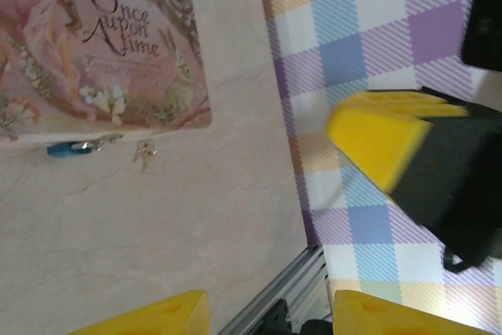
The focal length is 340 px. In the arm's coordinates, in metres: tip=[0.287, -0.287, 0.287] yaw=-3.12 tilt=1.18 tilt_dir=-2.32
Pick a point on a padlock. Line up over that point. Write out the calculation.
Padlock: at (67, 149)
Spot straight below the gripper: left of the image
Offset right in the image ≈ 0.058 m
Offset up in the image ≈ 0.113 m
Image right, in the arm's axes = (cos(yaw), sin(yaw)) = (cos(-3.12), sin(-3.12)) = (-1.000, -0.022)
Image up, in the arm's axes = (-sin(yaw), cos(yaw)) = (0.022, -1.000)
Move = offset right * image right + offset up * image up = 0.058 * (-1.000, -0.022) + 0.113 * (0.022, -1.000) = (-0.056, -0.114) m
Goal = tip + move = (0.287, -0.287) + (-0.056, -0.114) = (0.231, -0.401) m
Length of the move = sqrt((-0.056)^2 + (-0.114)^2) = 0.127 m
Lined up already (within 0.02 m)? 0.127 >= 0.02, so no
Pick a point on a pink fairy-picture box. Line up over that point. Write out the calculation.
Pink fairy-picture box: at (102, 51)
Spot straight below the gripper: left of the image
Offset right in the image ≈ 0.042 m
Offset up in the image ≈ 0.175 m
Image right, in the arm's axes = (cos(yaw), sin(yaw)) = (cos(-3.12), sin(-3.12)) = (-1.000, -0.022)
Image up, in the arm's axes = (-sin(yaw), cos(yaw)) = (0.022, -1.000)
Move = offset right * image right + offset up * image up = 0.042 * (-1.000, -0.022) + 0.175 * (0.022, -1.000) = (-0.038, -0.176) m
Goal = tip + move = (0.287, -0.287) + (-0.038, -0.176) = (0.249, -0.463) m
Length of the move = sqrt((-0.038)^2 + (-0.176)^2) = 0.180 m
Lined up already (within 0.02 m)? 0.180 >= 0.02, so no
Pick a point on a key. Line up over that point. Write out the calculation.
Key: at (143, 154)
Spot straight below the gripper: left of the image
Offset right in the image ≈ 0.154 m
Offset up in the image ≈ 0.142 m
Image right, in the arm's axes = (cos(yaw), sin(yaw)) = (cos(-3.12), sin(-3.12)) = (-1.000, -0.022)
Image up, in the arm's axes = (-sin(yaw), cos(yaw)) = (0.022, -1.000)
Move = offset right * image right + offset up * image up = 0.154 * (-1.000, -0.022) + 0.142 * (0.022, -1.000) = (-0.151, -0.145) m
Goal = tip + move = (0.287, -0.287) + (-0.151, -0.145) = (0.136, -0.432) m
Length of the move = sqrt((-0.151)^2 + (-0.145)^2) = 0.209 m
Lined up already (within 0.02 m)? 0.209 >= 0.02, so no
